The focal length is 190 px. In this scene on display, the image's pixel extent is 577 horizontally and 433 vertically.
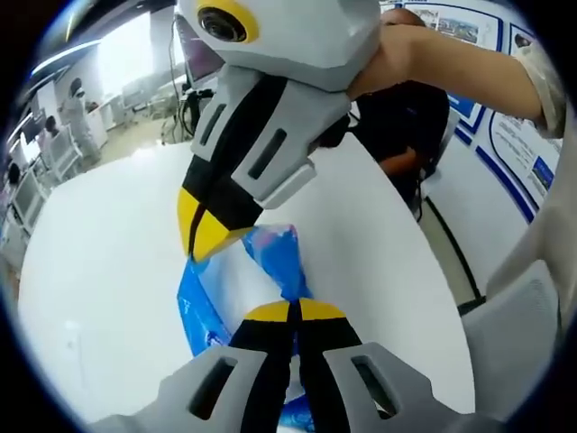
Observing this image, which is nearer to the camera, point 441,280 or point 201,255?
point 201,255

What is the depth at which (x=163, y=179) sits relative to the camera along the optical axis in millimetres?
297

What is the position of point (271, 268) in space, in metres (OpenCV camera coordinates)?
(-0.016, 0.036, 0.125)

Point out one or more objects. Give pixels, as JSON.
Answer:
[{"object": "grey chair", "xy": [528, 330]}, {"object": "white table", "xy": [108, 270]}]

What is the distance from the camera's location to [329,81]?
62 millimetres

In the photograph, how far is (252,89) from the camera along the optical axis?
8.5cm

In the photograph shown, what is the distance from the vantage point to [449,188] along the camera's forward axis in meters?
1.18

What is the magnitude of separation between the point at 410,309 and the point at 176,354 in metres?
0.28

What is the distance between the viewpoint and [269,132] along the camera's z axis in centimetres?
8.4

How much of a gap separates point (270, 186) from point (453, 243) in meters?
1.71

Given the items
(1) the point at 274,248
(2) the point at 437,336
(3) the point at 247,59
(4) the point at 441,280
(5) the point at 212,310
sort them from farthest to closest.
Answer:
(4) the point at 441,280, (2) the point at 437,336, (1) the point at 274,248, (5) the point at 212,310, (3) the point at 247,59

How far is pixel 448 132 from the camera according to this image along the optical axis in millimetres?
675

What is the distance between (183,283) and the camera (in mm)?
104

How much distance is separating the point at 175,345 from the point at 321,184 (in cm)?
31.1

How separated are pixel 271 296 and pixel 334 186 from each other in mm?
204

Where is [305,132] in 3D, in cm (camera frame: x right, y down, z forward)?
(0.4, -3.6, 7.8)

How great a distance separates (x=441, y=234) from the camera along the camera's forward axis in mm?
1217

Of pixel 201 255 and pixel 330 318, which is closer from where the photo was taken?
pixel 330 318
